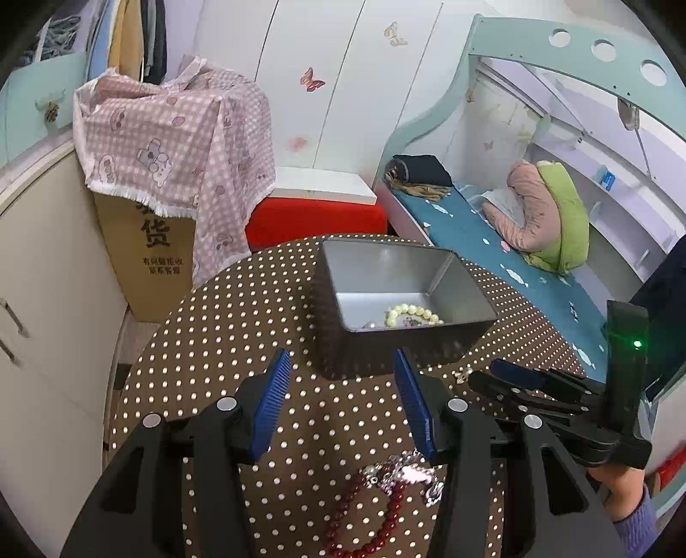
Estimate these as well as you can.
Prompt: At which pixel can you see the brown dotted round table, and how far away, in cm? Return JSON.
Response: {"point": [240, 318], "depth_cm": 22.2}

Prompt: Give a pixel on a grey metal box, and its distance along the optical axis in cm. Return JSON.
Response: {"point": [467, 296], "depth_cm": 24.0}

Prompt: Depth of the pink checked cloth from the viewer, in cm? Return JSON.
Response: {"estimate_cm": 46.0}

